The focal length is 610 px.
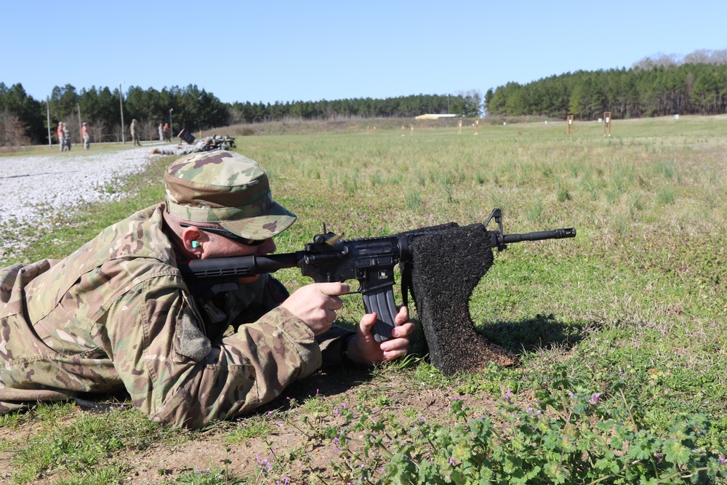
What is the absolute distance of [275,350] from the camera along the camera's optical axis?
3.22 metres

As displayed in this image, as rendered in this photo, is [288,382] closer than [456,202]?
Yes

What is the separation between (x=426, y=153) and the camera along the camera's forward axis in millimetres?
22281

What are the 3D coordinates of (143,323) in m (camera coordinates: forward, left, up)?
(2.86, 1.03, -0.38)

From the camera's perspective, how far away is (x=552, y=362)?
3816 mm

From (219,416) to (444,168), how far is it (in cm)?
1230

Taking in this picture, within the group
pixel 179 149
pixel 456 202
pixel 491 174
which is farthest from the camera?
pixel 179 149

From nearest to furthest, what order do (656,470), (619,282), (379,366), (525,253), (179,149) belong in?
(656,470) → (379,366) → (619,282) → (525,253) → (179,149)

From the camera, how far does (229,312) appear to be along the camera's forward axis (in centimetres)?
364

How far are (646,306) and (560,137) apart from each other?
30766 mm

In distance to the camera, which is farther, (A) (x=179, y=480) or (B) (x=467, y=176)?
(B) (x=467, y=176)

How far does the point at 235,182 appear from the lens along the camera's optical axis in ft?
10.2

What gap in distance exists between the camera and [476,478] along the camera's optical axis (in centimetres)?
211

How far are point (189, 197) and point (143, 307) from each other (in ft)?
1.99

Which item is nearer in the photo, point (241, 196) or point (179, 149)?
point (241, 196)

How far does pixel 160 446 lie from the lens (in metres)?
3.11

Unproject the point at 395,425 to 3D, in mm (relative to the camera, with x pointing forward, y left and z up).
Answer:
(2867, -152, -863)

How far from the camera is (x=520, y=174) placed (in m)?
12.6

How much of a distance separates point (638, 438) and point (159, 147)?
43386 millimetres

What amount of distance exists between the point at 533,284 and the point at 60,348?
4047mm

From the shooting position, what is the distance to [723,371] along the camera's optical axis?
357 centimetres

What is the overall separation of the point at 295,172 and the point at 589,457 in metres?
15.6

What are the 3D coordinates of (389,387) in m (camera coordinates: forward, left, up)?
(3.63, -0.15, -0.86)
